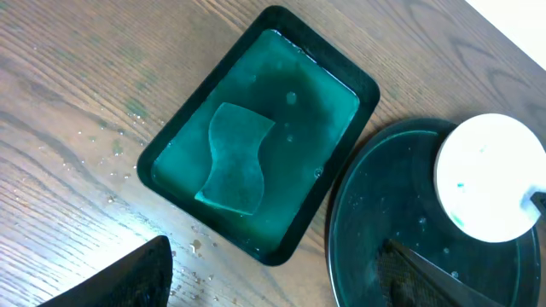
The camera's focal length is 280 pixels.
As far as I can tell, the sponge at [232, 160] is 33.0 centimetres from the camera.
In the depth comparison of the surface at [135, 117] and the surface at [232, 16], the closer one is the surface at [135, 117].
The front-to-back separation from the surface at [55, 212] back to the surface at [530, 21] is 20.1 centimetres.
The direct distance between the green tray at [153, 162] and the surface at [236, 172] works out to 9.3 centimetres.
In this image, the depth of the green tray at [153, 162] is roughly 30.5 centimetres.
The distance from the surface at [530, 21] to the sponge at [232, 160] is 56.5 centimetres.
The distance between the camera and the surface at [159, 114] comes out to 31.8 centimetres.
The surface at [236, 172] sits 33.0 centimetres from the camera.
